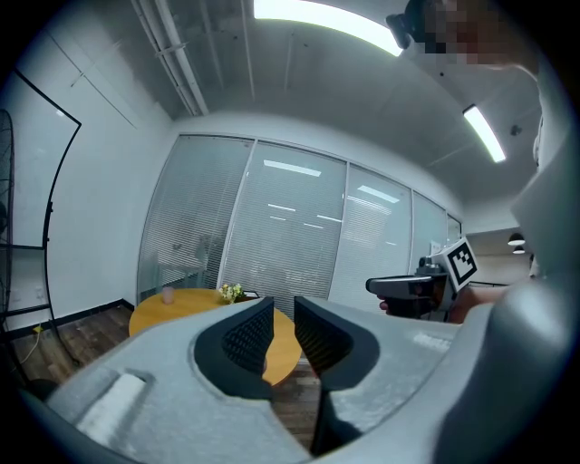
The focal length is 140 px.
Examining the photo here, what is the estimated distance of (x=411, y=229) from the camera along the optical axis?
162.6cm

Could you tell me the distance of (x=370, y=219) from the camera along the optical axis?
1534 mm

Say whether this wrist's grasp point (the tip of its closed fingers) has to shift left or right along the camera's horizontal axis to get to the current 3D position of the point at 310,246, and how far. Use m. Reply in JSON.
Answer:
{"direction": "right", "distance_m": 0.214}

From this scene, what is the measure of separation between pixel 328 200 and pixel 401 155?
1803 mm

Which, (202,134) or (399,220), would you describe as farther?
(399,220)

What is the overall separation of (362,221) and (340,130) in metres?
1.346

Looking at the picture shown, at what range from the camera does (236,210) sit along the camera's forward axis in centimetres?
134.7

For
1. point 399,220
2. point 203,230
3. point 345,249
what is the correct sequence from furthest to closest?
point 399,220 → point 345,249 → point 203,230

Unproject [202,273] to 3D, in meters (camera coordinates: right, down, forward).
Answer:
(-0.891, 0.439, 1.241)

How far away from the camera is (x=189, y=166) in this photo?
4.403ft

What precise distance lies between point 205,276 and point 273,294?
723 mm

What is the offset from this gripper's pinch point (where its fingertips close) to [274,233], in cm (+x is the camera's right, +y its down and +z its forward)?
(-15.9, -2.7, 126.5)

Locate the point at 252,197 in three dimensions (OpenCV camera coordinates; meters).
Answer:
(-0.385, -0.354, 1.387)

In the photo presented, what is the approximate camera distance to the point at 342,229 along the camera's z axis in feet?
4.817

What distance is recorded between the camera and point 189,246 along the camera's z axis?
49.36 inches

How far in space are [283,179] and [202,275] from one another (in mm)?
1329

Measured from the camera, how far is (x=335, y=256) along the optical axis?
1.427 meters

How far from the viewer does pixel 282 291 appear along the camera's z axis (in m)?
1.320

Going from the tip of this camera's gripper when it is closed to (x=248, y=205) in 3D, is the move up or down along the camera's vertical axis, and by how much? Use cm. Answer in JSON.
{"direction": "up", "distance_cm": 31.8}

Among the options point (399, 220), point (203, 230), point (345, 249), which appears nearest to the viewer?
point (203, 230)

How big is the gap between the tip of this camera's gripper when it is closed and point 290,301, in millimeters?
1383

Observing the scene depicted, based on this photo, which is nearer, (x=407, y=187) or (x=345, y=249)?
(x=345, y=249)

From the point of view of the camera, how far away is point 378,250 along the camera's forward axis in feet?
4.932

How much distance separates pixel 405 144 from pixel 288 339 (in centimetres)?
328.9

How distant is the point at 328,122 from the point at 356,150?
1.903 ft

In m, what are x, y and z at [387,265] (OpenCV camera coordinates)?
(1.256, 0.451, 1.500)

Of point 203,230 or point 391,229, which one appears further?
point 391,229
